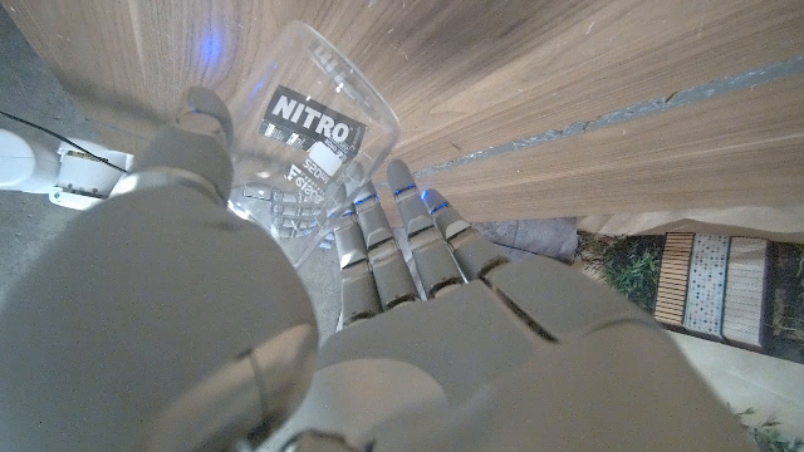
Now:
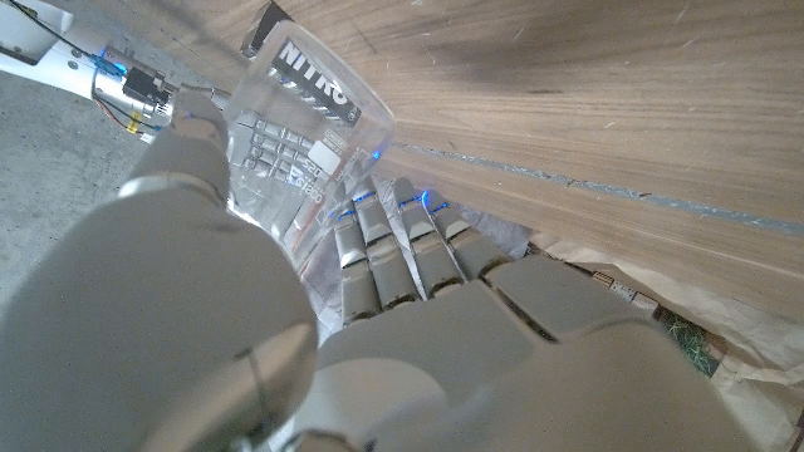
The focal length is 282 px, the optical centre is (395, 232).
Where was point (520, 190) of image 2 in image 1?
[541, 167]
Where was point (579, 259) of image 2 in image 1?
[643, 227]
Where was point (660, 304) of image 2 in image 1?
[769, 240]
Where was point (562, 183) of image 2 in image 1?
[578, 134]
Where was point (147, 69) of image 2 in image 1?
hidden
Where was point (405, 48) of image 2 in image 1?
[379, 57]
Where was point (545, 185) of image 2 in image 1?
[563, 145]
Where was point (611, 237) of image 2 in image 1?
[665, 182]
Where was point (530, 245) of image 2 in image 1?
[580, 233]
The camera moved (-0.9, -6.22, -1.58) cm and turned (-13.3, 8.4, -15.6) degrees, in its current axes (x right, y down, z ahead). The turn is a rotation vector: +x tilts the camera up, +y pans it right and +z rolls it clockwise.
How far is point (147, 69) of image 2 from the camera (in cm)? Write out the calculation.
Same point in image 1: hidden, so can't triangulate
Depth by eye: about 34.5 cm
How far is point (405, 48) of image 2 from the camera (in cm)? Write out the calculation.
Same point in image 1: (379, 57)
Lens distortion: small, but non-square pixels can throw off triangulation
Depth by eye: about 22.0 cm
